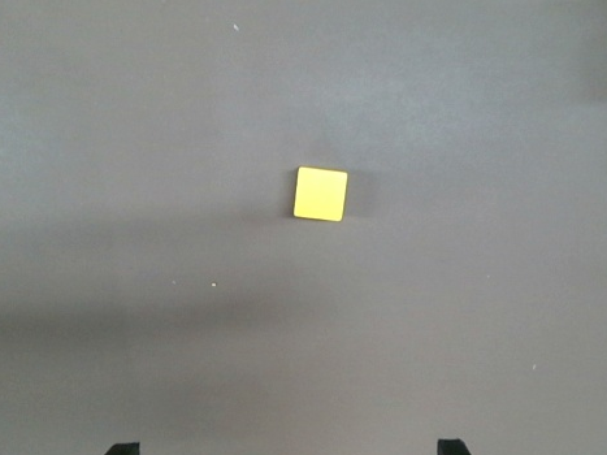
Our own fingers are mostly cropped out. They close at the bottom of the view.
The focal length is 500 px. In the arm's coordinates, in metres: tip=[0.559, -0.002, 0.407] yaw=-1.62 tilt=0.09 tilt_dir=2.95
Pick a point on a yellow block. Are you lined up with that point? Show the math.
Yellow block: at (321, 187)
Spot straight below the gripper: (314, 245)
Offset right in the image ≈ 0.010 m
Offset up in the image ≈ 0.067 m
Image right, in the arm's axes = (cos(yaw), sin(yaw)) = (cos(-1.62), sin(-1.62)) = (-0.049, -0.999)
Image up, in the arm's axes = (-sin(yaw), cos(yaw)) = (0.999, -0.049)
Move = offset right × image right + offset up × image up = 0.010 × (-0.049, -0.999) + 0.067 × (0.999, -0.049) = (0.066, -0.013) m
New position = tip + move = (0.559, -0.002) + (0.066, -0.013) = (0.625, -0.015) m
Length of the move = √(0.066² + (-0.013)²) = 0.067 m
Lined up (within 0.02 m)? 0.067 ≥ 0.02, so no
